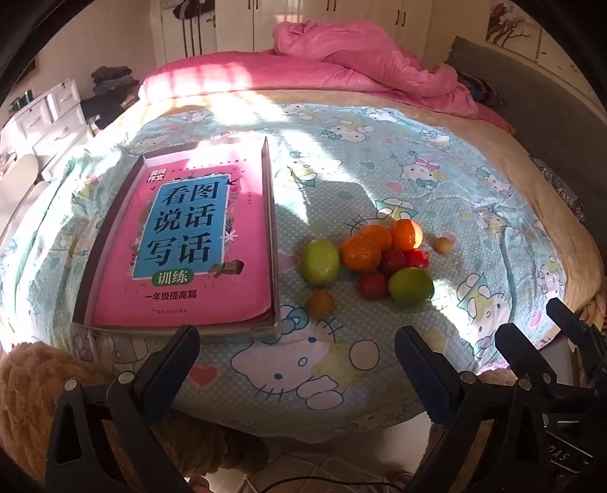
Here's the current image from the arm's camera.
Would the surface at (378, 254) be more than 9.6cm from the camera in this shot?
Yes

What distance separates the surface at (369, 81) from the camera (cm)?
61.9cm

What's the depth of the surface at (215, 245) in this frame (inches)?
9.7in

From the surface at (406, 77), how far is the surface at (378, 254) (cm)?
66.0cm

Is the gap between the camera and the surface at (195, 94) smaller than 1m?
Yes

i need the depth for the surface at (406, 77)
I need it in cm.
49.4cm

